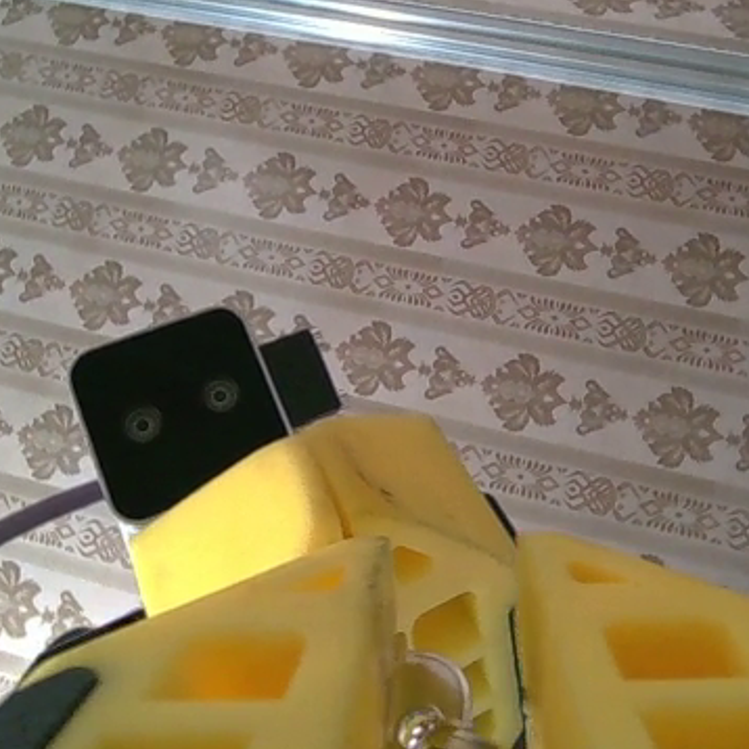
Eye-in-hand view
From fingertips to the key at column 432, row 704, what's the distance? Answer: That's about 0.9 in.
